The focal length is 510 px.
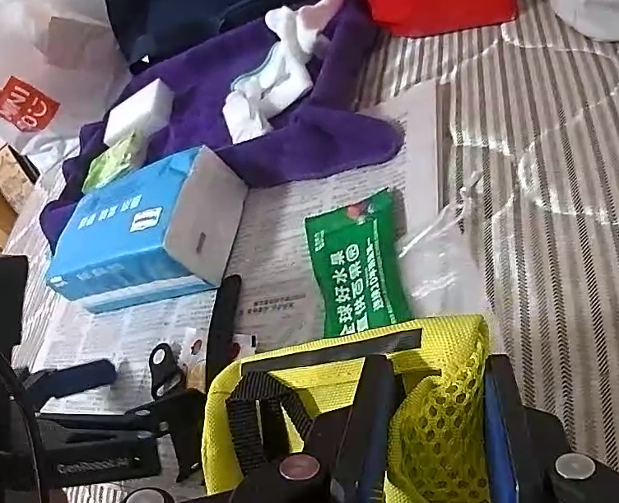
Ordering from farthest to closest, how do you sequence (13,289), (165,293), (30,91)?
(30,91)
(165,293)
(13,289)

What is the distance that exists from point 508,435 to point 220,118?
426mm

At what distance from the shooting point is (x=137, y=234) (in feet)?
1.021

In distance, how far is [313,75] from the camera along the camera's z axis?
15.55 inches

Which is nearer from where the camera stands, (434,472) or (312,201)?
(434,472)

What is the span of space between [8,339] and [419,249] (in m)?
0.208

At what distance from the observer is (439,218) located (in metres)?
0.264

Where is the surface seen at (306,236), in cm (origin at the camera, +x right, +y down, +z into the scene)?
(-0.2, -0.9, 30.3)

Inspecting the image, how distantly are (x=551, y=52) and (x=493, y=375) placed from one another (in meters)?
0.282

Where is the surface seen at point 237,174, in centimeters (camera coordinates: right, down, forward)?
(-5.4, -5.5, 36.4)

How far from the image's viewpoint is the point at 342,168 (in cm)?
32.7

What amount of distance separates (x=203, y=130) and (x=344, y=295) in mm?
271

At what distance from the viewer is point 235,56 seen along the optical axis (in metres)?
0.515

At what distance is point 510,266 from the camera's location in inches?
8.96

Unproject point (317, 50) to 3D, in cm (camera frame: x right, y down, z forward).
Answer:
(0.1, -16.2, 39.1)

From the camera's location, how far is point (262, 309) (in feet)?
0.977

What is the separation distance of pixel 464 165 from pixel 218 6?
0.401 m

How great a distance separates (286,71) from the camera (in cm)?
39.5

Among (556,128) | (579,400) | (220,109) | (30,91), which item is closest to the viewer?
(579,400)

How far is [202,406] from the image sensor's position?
10.68 inches

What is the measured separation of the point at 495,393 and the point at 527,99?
243 mm

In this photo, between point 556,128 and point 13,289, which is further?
point 556,128

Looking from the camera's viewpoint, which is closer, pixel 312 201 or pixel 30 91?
pixel 312 201
